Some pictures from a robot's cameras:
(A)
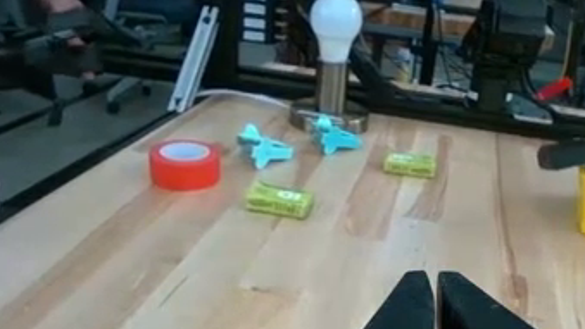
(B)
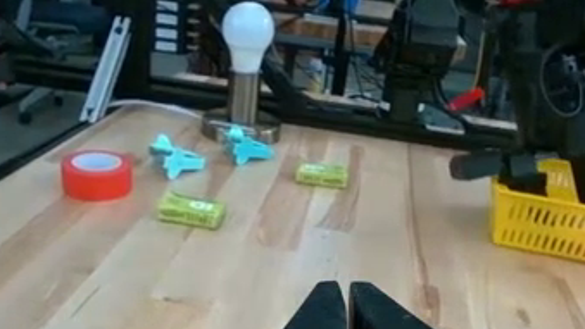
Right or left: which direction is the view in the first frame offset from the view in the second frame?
left
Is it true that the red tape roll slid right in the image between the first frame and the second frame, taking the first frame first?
no
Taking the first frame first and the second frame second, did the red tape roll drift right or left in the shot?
left
